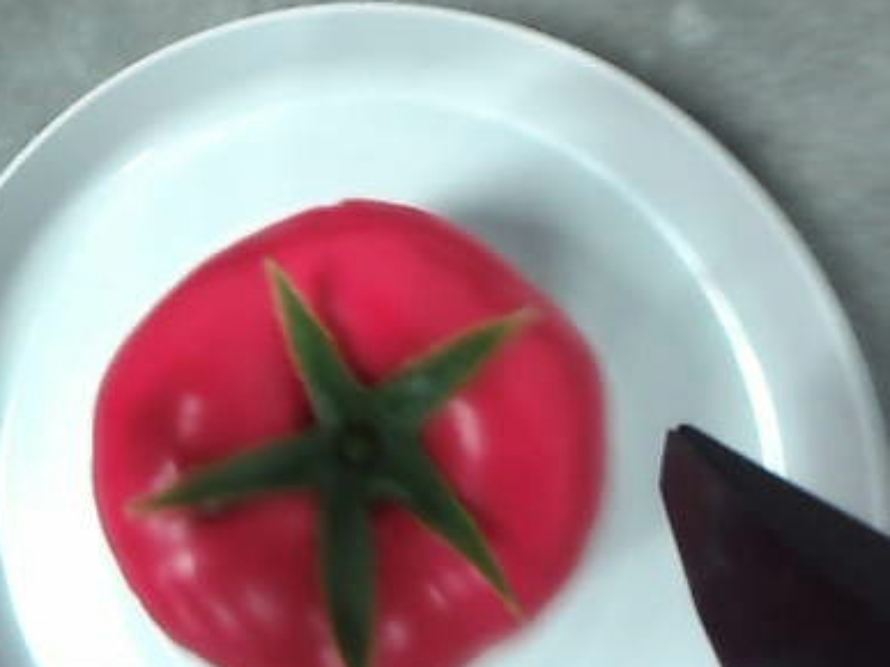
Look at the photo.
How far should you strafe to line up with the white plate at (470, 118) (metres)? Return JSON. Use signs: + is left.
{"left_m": -0.033}

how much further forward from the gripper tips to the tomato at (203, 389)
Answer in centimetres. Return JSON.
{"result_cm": 2.9}

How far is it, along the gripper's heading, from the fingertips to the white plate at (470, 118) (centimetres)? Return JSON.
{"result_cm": 9.8}

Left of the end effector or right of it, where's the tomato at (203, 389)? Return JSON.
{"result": "left"}

